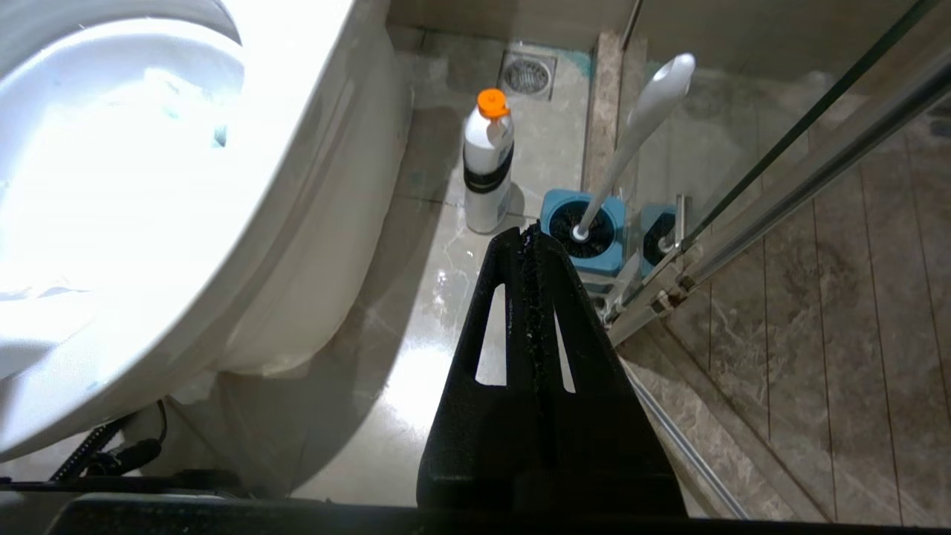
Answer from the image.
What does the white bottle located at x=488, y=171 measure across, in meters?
0.064

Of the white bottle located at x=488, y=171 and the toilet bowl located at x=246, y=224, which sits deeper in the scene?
white bottle

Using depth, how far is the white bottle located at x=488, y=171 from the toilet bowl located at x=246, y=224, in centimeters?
32.9

